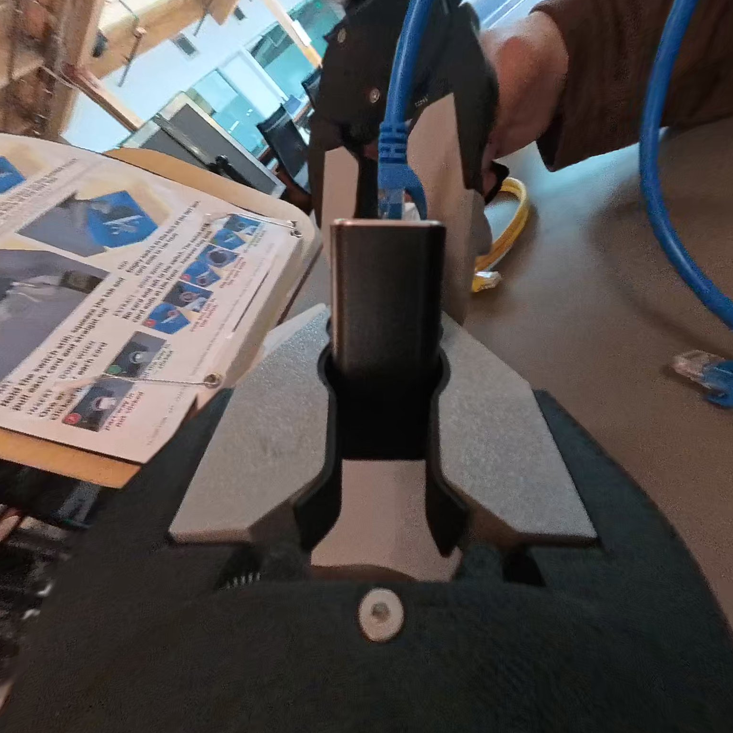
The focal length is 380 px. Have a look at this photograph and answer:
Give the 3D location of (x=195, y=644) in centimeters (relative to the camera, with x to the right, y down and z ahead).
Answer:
(-2.1, 3.4, 5.0)

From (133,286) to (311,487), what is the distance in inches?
12.84

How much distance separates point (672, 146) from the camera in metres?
0.227

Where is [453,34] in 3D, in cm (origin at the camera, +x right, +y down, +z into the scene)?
(3.5, -13.3, 14.4)

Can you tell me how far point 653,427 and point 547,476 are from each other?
0.376 feet

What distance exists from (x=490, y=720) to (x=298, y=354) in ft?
0.269

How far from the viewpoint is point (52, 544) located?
1549mm

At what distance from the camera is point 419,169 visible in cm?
15.8

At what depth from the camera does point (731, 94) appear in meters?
0.198

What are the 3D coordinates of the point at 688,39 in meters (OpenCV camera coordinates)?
(0.171, -0.173, 0.185)

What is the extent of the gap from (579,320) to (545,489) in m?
0.167

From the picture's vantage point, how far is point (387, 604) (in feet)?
0.176

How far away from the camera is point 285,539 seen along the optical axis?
6.9cm

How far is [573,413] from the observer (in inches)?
7.02

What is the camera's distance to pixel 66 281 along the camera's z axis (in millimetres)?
313

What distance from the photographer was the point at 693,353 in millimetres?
153

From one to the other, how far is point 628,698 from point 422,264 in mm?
76

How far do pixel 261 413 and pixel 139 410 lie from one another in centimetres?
22.7
